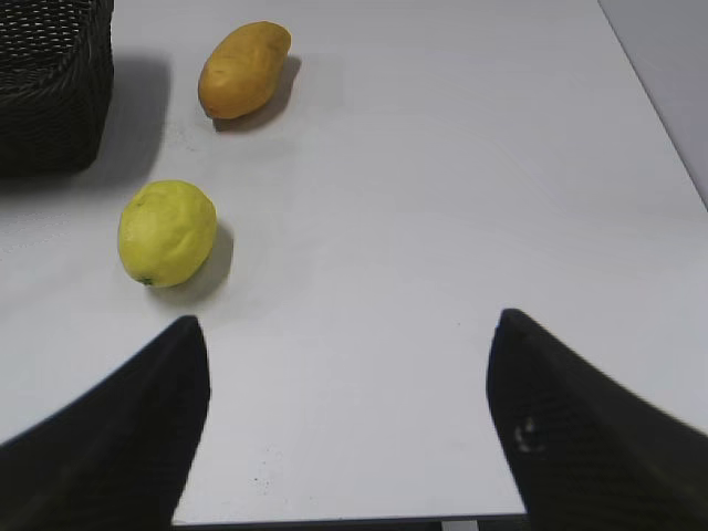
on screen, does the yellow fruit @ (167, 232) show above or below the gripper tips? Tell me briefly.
The yellow fruit @ (167, 232) appears above the gripper tips in the picture.
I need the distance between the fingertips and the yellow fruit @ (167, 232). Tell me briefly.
11.3 in.
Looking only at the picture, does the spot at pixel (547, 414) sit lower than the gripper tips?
Yes.
